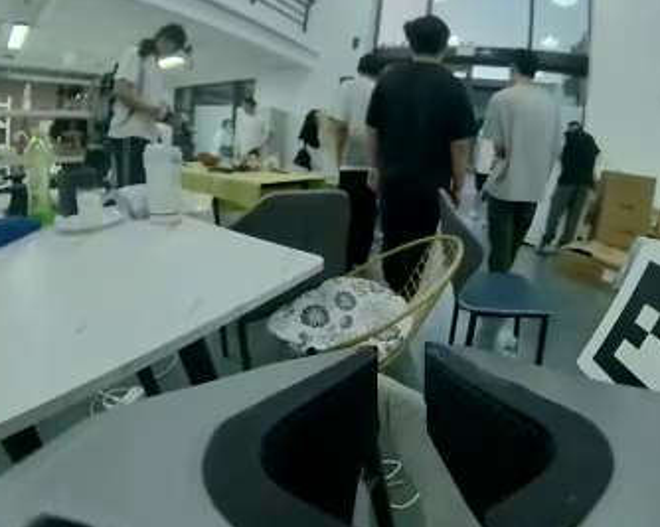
Question: Locate any backrest with one point. Not visible? Then just say 'None'.
Answer: [293, 231]

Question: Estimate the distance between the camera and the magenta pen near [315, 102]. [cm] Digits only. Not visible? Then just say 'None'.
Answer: None

Question: Which would the camera see as farther away: pixel [621, 131] or pixel [510, 52]?
Answer: pixel [510, 52]

